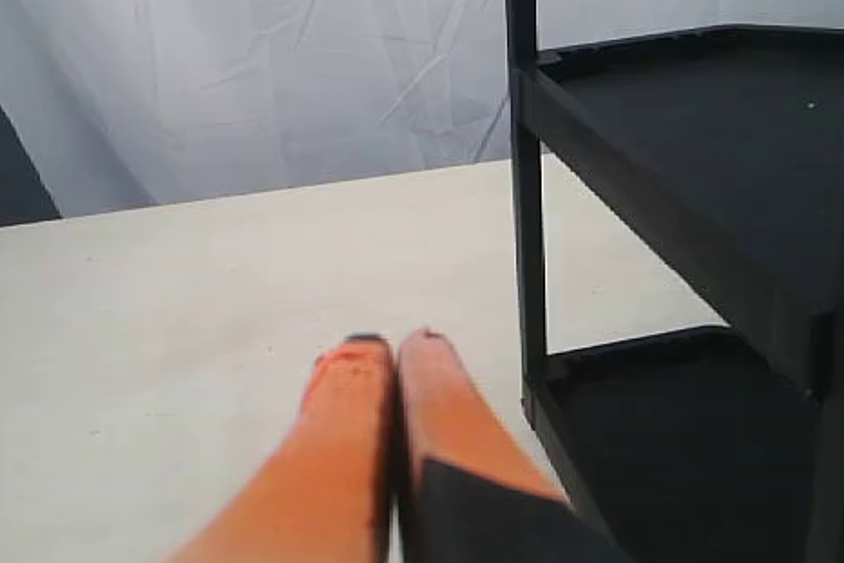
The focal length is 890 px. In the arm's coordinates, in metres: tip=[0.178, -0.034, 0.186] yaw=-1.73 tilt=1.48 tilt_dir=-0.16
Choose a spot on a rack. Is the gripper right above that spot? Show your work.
Rack: pixel (681, 218)
Spot straight below the gripper: below the image
Gap right in the image ~ 0.074 m
Gap up in the image ~ 0.109 m
Image right, in the arm's axes = (cos(yaw), sin(yaw)) = (cos(-1.73), sin(-1.73)) = (-0.159, -0.987)
Image up, in the arm's axes = (-sin(yaw), cos(yaw)) = (0.987, -0.159)
Move = gap right * image right + gap up * image up = 0.074 * (-0.159, -0.987) + 0.109 * (0.987, -0.159) = (0.096, -0.090) m
Target = tip + move = (0.178, -0.034) + (0.096, -0.090) = (0.274, -0.124) m
Distance to move = sqrt(0.096**2 + (-0.090)**2) = 0.132 m
Lined up (within 0.02 m)? 0.132 >= 0.02, so no
